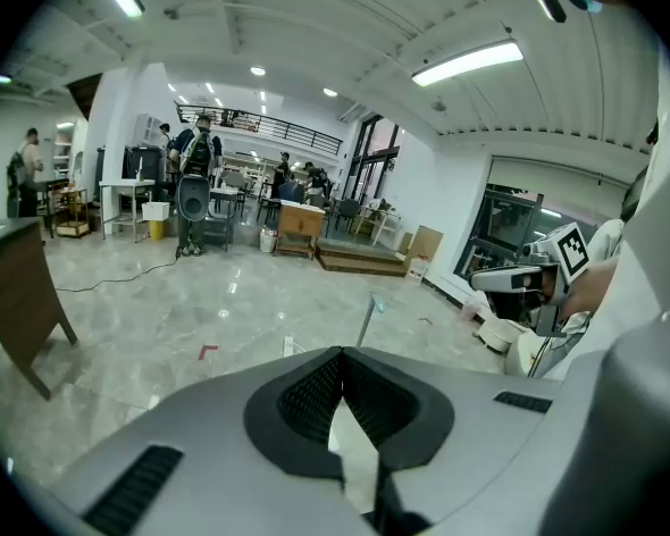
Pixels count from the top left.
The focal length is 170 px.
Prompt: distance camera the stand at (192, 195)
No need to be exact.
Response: 1.3 m.

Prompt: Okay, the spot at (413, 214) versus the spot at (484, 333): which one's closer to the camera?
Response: The spot at (484, 333).

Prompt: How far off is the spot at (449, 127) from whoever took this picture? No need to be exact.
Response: 2.2 m.

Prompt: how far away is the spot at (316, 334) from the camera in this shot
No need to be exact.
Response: 1.2 m.

